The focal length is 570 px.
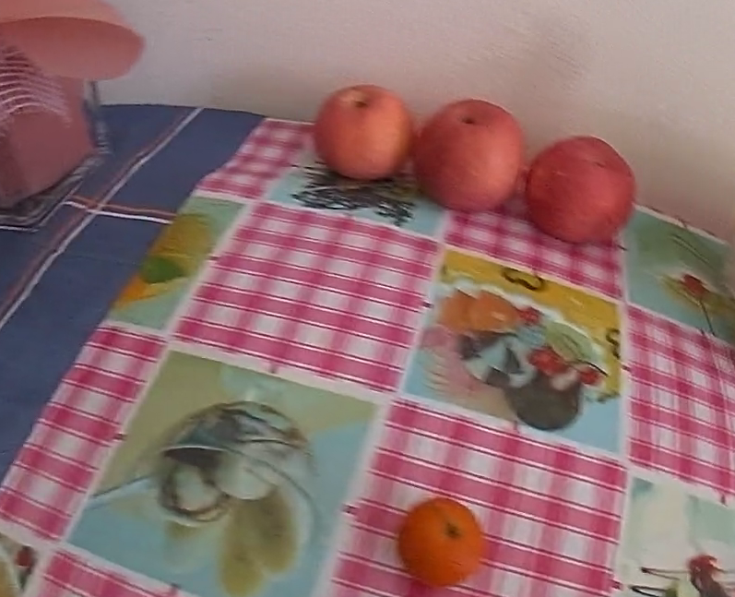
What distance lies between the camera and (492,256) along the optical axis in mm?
356

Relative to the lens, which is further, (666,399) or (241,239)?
(241,239)

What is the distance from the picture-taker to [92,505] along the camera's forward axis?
0.223m

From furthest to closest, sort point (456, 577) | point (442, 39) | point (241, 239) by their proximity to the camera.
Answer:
point (442, 39)
point (241, 239)
point (456, 577)

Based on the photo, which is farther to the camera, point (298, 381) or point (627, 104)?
point (627, 104)

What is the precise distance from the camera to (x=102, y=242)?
0.351m

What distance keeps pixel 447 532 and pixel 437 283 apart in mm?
159

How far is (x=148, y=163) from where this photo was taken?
0.419 meters

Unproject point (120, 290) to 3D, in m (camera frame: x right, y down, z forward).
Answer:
(-0.147, -0.010, 0.319)

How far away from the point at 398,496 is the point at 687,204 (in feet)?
1.151

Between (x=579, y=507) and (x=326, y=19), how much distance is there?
0.384 m

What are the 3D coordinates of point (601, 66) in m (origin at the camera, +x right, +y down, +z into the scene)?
(0.172, -0.182, 0.375)

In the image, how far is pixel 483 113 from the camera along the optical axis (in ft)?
1.177

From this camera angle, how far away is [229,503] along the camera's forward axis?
23.0cm

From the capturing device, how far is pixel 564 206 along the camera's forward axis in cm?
35.1

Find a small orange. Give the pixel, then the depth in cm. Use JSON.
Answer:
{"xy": [438, 543], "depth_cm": 19.8}

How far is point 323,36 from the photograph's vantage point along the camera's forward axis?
42.2 centimetres

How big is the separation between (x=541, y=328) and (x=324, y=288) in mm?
124
